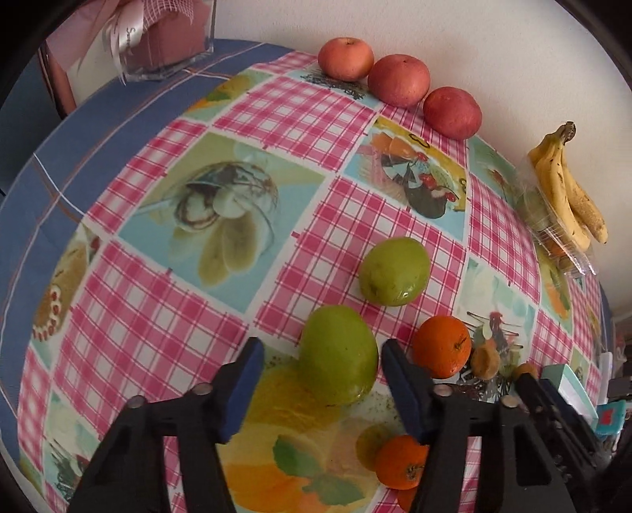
To close the gap between the green round fruit @ column 339, row 348 and the orange @ column 442, row 342 by moving only the green round fruit @ column 339, row 348, which way should the arm slide it in the image, left or right? -> Right.
Would a rightward swipe starting at the orange @ column 442, row 342, as seen by the camera, head toward the green round fruit @ column 339, row 348? -> No.
